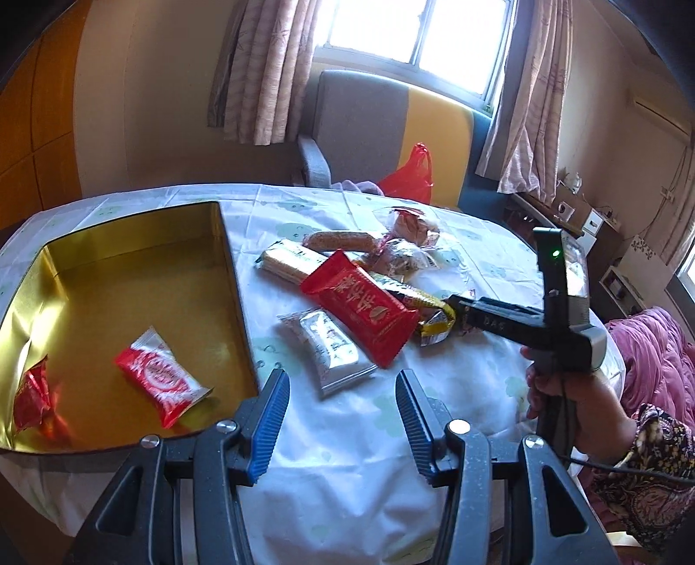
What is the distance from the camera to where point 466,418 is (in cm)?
19.8

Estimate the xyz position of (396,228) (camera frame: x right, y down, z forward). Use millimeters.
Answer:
(84, -116, 395)

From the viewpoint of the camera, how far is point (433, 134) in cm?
98.8

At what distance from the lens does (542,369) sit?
0.17 meters

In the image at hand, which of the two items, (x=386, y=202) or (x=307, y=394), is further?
(x=386, y=202)

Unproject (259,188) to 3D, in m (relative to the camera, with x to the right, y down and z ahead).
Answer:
(-0.158, -0.218, 0.454)

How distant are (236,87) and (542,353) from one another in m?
1.23

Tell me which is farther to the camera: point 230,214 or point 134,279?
point 230,214

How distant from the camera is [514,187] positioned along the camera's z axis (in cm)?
118.5

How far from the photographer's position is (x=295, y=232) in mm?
364

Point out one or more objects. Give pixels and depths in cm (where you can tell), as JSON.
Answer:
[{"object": "yellow packet", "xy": [417, 300], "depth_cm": 25.8}, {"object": "silver packet", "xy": [330, 348], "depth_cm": 21.2}, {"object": "gold tin", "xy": [230, 270]}, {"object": "long red packet", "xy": [365, 309], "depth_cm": 24.3}, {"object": "red-and-white packet", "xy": [161, 383], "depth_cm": 14.9}]

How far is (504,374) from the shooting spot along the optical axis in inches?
9.52

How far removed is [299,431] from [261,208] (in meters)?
0.35

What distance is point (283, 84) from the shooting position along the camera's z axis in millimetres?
777

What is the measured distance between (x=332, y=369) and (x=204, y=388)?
0.10m

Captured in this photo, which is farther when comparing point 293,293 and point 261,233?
point 261,233

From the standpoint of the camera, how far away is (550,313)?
0.16 metres

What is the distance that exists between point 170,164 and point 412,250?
56.87 inches
